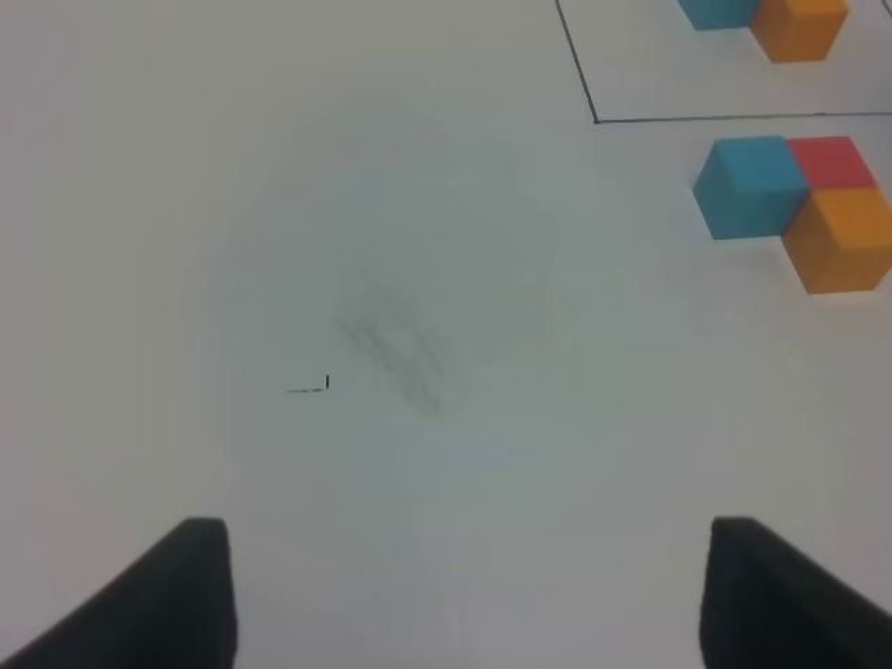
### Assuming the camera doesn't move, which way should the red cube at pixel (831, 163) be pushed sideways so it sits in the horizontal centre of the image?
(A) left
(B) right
A

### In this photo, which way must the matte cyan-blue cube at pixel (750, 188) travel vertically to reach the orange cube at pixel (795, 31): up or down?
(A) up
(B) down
A

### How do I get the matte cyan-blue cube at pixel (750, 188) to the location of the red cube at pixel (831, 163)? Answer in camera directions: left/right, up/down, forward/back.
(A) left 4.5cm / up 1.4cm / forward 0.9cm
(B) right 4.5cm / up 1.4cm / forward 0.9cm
B

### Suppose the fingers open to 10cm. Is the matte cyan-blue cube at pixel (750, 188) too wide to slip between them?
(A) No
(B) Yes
A

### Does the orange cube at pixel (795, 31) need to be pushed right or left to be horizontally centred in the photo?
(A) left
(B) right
A

